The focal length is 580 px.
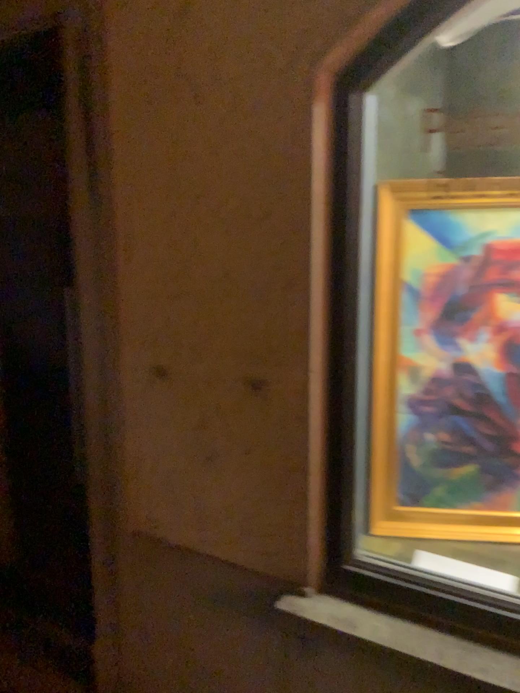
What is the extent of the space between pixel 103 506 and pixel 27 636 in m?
0.85

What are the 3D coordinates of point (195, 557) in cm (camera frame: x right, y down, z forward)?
(-16, 56, 150)

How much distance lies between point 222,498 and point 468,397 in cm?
68

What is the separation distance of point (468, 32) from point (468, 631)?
5.23ft

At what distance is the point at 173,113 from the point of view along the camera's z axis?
133 centimetres

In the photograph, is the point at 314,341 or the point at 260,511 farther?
the point at 260,511

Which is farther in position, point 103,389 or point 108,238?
point 103,389

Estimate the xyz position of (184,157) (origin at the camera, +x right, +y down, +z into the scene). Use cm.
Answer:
(-17, -42, 134)

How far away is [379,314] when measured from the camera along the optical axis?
1498mm

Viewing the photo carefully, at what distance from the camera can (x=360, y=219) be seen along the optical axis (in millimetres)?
1281

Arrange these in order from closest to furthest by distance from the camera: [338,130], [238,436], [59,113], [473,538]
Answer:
[338,130]
[238,436]
[473,538]
[59,113]

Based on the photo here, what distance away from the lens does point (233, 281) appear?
131 cm

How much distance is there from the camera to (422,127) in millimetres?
1338

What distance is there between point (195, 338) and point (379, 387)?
496 mm

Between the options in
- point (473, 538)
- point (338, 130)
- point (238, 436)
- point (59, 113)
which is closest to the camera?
point (338, 130)

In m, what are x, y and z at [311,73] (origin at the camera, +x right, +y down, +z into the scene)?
(0.10, -0.52, 1.15)

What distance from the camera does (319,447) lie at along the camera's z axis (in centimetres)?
127

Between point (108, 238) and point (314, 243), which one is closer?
point (314, 243)

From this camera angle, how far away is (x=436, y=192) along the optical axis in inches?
53.7

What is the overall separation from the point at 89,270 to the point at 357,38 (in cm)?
87

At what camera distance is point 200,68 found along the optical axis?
4.18 ft

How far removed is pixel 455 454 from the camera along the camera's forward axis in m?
1.52

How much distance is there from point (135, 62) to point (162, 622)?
1438 mm
